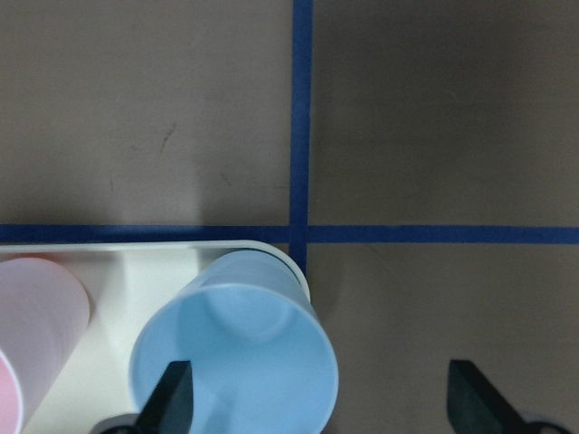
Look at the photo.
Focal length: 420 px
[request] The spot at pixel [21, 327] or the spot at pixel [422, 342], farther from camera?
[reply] spot at pixel [422, 342]
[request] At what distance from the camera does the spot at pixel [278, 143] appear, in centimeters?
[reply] 22.0
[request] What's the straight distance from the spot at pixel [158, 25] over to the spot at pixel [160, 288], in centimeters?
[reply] 13.7
